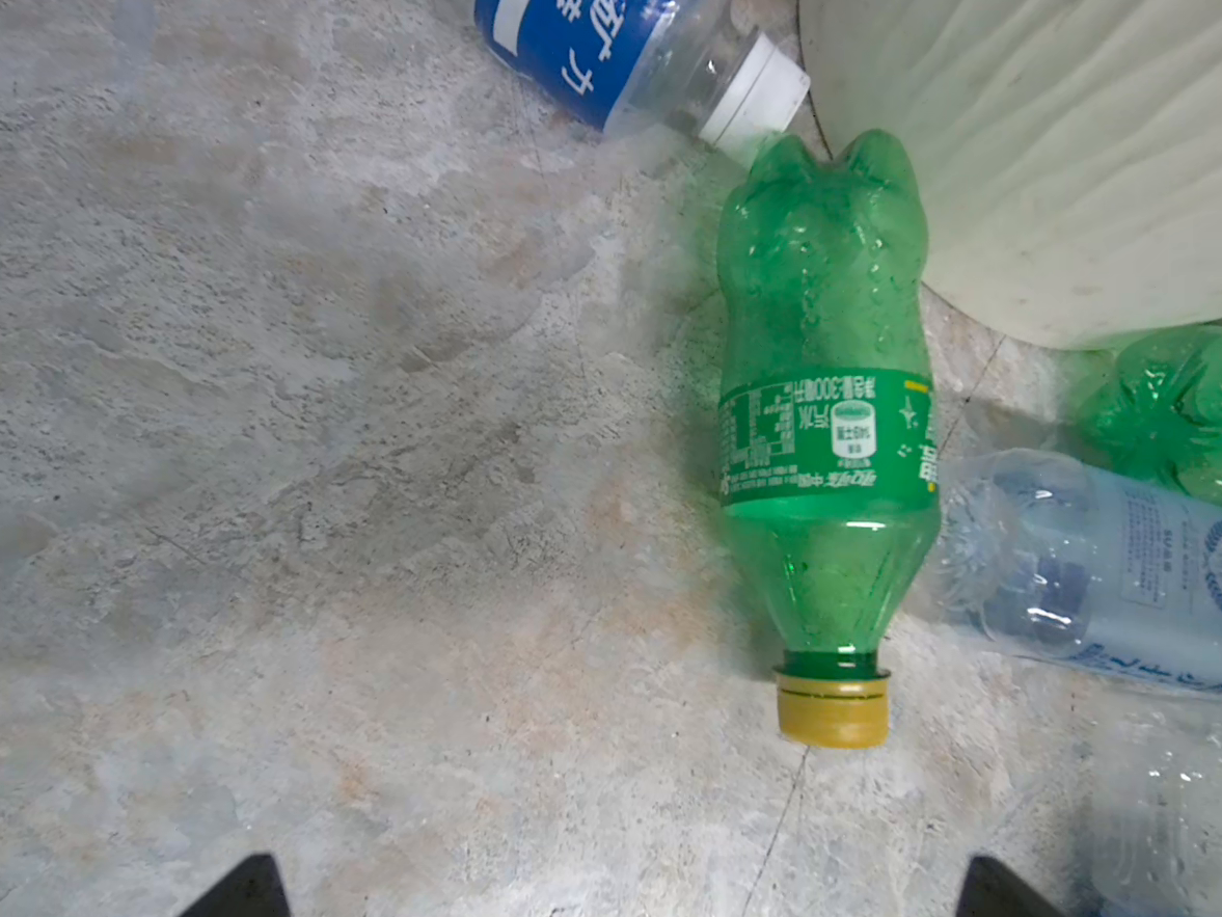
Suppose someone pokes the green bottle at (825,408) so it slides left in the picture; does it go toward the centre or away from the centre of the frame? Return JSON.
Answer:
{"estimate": "toward the centre"}
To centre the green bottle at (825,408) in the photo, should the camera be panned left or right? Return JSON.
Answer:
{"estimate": "right"}
